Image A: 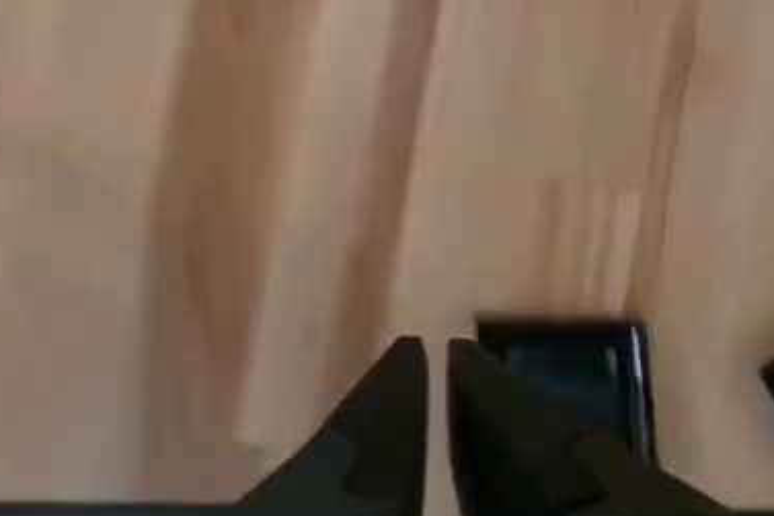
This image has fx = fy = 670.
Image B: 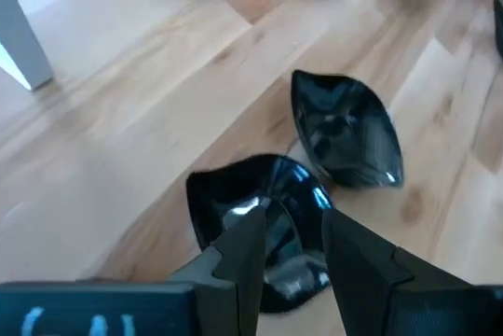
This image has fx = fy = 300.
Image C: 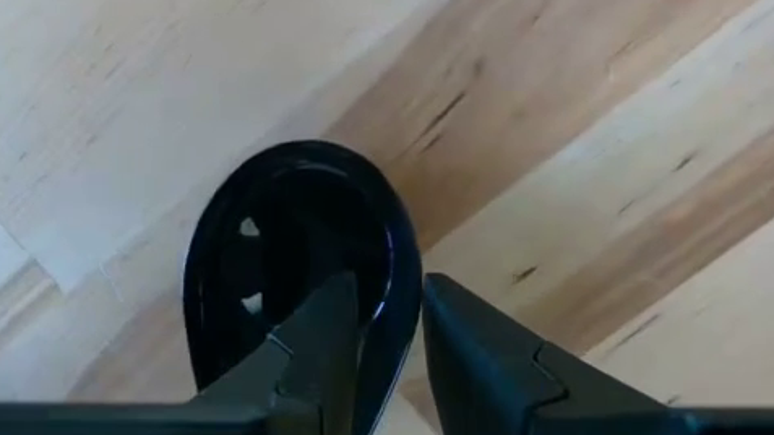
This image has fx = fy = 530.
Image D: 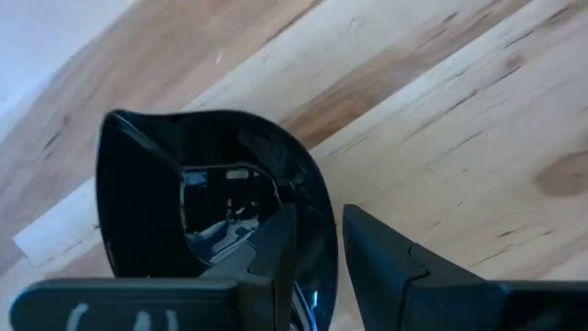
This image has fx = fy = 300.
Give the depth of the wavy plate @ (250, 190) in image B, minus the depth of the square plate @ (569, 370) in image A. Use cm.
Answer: -4.5
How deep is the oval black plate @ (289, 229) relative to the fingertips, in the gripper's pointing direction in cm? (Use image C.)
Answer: 0.8
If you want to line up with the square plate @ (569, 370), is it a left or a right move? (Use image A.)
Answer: right
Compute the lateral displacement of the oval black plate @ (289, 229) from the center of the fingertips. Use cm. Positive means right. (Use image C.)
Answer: -2.3
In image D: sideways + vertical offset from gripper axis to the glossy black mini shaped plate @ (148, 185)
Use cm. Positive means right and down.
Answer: [-6.7, -1.0]
